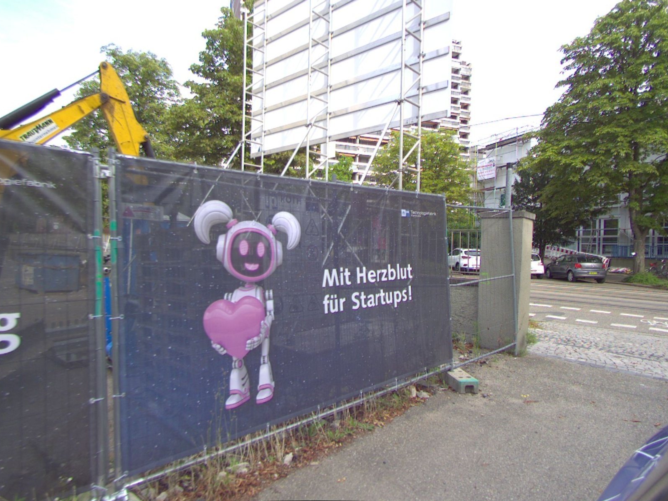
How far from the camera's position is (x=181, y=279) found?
99.7 inches

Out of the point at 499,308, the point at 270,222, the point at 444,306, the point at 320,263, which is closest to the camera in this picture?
the point at 270,222

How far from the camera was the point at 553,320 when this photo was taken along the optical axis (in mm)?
10117

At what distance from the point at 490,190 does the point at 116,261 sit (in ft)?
146

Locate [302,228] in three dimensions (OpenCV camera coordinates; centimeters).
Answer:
(-25, -17, 322)

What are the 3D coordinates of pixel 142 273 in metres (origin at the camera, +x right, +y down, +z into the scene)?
(-1.11, 0.13, 2.36)

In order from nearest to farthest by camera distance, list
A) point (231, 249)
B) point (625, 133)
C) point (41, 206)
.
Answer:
point (41, 206), point (231, 249), point (625, 133)

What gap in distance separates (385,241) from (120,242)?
2309 mm

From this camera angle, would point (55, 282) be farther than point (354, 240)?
No

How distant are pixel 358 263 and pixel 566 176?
24.1 m

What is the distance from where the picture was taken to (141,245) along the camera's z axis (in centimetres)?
238

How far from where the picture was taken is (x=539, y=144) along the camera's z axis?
72.1 ft

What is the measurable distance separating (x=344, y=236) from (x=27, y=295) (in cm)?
226

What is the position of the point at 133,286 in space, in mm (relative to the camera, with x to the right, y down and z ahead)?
(-1134, 197, 2299)

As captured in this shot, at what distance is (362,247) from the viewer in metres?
3.66

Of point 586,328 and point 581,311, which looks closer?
point 586,328

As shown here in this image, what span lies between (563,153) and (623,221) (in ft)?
50.9

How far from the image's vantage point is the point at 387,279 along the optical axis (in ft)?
12.7

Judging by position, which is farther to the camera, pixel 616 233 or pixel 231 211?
pixel 616 233

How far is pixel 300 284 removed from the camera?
3204 millimetres

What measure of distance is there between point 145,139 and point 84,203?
320 centimetres

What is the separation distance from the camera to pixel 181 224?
2.58 metres

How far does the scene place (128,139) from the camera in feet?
16.0
